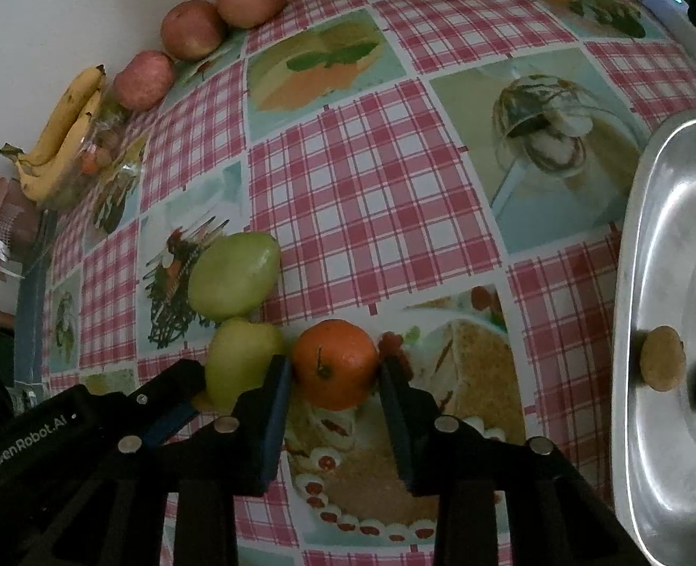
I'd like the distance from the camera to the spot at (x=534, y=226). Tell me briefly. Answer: Estimated at 12.7cm.
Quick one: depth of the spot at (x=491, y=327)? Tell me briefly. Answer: Somewhere near 12.6cm.
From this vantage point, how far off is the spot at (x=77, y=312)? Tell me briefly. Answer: Approximately 26.0cm.
